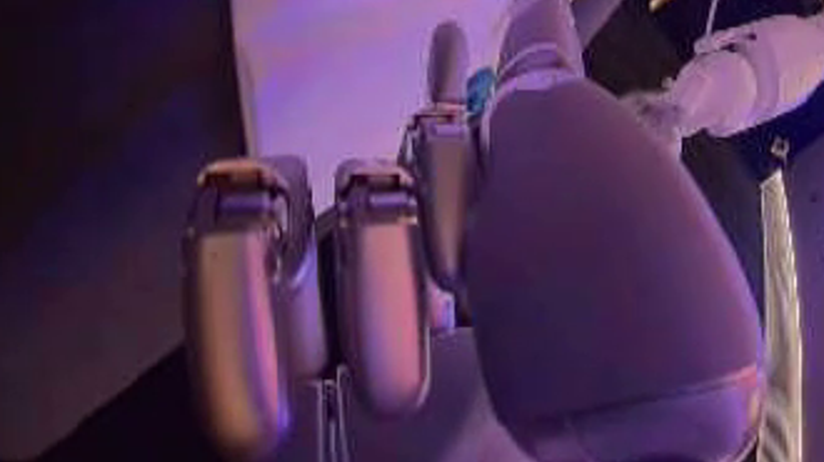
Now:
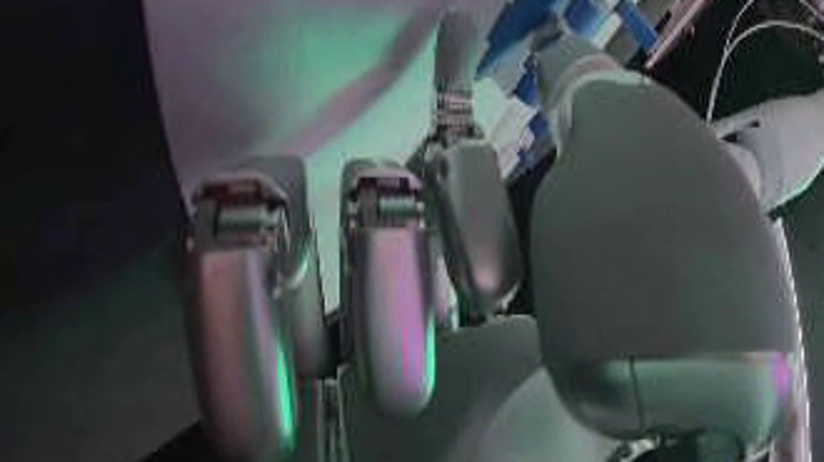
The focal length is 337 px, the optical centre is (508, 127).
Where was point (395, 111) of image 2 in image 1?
out of view
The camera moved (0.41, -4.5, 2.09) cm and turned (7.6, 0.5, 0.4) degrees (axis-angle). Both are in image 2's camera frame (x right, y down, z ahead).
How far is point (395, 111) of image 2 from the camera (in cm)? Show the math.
Match in image 1: out of view, so can't triangulate
Depth ≈ 13.9 cm
